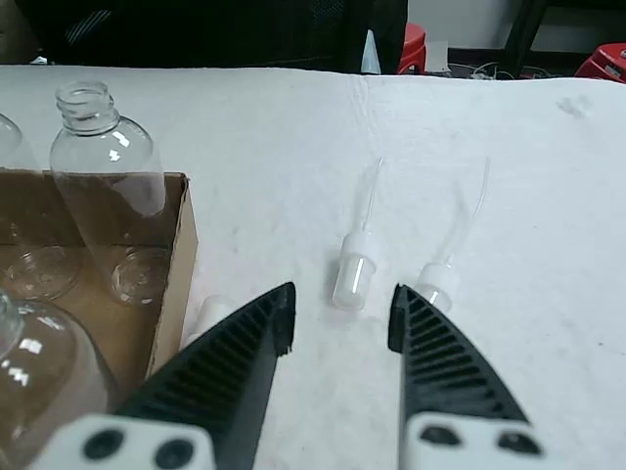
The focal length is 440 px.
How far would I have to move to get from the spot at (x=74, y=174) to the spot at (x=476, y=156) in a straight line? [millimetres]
It's about 299 millimetres.
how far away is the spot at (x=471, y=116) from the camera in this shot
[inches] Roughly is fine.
16 inches from the camera.
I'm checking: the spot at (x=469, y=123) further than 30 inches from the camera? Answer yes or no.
no
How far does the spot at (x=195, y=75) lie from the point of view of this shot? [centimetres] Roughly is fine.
It's roughly 44 centimetres from the lens.
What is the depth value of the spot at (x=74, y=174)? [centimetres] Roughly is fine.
Around 18 centimetres.
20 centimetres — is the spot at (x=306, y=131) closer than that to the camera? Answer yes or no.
no
